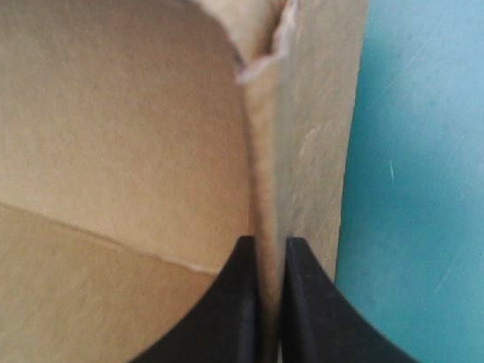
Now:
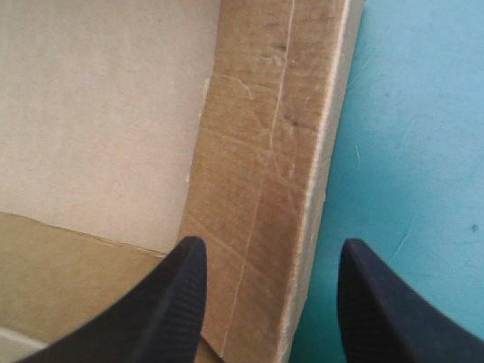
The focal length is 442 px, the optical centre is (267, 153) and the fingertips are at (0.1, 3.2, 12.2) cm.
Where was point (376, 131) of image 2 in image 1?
[416, 146]
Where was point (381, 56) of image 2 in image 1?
[428, 54]
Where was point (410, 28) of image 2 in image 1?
[466, 17]
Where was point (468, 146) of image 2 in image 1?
out of view
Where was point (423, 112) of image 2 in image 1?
[475, 127]
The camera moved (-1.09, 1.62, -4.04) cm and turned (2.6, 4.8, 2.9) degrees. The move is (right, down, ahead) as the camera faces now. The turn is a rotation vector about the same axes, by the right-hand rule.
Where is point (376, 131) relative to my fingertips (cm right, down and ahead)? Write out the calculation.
Match in image 1: (416, 146)
Lens distortion: small
Corrected for the turn = (416, 146) rotated by (-2.6, -4.8, -2.9) degrees = (376, 160)
Disparity in y = 160 - 131 = 29 px
Pixels from centre = 160 - 153 = 7 px
Depth = (focal length · move down - pixels from centre · move ahead) / disparity = (442 · 1.62 - 7 · (-4.04)) / 29 = (716.04 - (-28.28)) / 29 = 744.32 / 29 = 25.7 cm
Right of the camera = (x - centre x) · depth / focal length = (376 - 267) · 25.7 / 442 = 6.3 cm
Down from the camera = (y - centre y) · depth / focal length = (131 - 153) · 25.7 / 442 = -1.3 cm
From the fingertips = (right, down, depth) - fingertips = (6.3, -1.3, 25.7) - (0.1, 3.2, 12.2) = (6.2, -4.5, 13.5) cm
Would closing now pinch that exact spot? no
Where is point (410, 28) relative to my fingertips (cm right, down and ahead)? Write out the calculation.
Match in image 1: (466, 17)
Lens distortion: small
Corrected for the turn = (466, 17) rotated by (-2.6, -4.8, -2.9) degrees = (415, 34)
Disparity in y = 34 - 28 = 6 px, too small to triangulate
Estimated depth ≈ 25.4 cm
Right of the camera = (x - centre x) · depth / focal length = (410 - 267) · 25.4 / 442 = 8.2 cm
Down from the camera = (y - centre y) · depth / focal length = (28 - 153) · 25.4 / 442 = -7.2 cm
From the fingertips = (right, down, depth) - fingertips = (8.2, -7.2, 25.4) - (0.1, 3.2, 12.2) = (8.1, -10.4, 13.2) cm
Would closing now pinch that exact spot? no
